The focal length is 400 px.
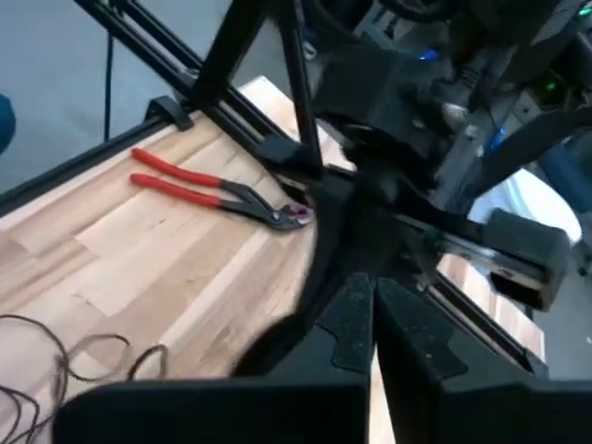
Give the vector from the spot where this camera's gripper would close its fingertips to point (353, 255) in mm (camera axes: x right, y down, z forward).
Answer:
(7, -2, 87)

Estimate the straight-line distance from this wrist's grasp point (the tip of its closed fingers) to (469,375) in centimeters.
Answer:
5.2

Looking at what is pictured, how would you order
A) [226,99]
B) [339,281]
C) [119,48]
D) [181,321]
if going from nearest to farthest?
[339,281] → [181,321] → [226,99] → [119,48]

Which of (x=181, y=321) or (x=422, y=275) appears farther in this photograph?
(x=181, y=321)

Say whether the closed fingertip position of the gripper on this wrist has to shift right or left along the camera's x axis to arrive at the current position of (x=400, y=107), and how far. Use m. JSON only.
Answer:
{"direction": "right", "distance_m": 0.021}

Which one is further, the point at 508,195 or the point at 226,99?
the point at 508,195

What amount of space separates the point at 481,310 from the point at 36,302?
0.634m

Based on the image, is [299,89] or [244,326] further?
[299,89]

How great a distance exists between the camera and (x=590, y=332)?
249.3 centimetres

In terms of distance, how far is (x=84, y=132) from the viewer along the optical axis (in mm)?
1394

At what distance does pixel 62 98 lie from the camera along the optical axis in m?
1.421

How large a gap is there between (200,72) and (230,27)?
0.280 feet

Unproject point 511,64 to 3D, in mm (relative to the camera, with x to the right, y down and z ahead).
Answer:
(103, -75, 181)

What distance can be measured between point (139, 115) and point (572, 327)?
2.736 m

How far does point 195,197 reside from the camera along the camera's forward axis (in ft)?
1.669

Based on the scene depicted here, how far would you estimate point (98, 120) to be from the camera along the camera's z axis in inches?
56.89

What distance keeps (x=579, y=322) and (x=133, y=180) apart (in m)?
2.980

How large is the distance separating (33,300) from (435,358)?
404 mm

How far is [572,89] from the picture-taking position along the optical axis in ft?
0.721

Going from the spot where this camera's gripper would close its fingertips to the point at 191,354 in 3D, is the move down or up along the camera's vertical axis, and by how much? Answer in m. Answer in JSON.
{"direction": "down", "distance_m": 0.115}

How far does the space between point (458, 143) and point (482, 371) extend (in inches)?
5.90

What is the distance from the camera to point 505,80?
192 millimetres

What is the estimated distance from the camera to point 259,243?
1.744ft

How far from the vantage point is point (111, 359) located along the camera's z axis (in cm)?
37.7

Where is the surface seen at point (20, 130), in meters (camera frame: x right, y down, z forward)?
(-0.828, -0.278, 1.286)

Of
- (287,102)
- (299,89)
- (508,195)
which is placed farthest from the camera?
(508,195)

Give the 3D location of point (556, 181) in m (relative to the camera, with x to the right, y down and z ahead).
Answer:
(1.572, -0.243, 2.253)
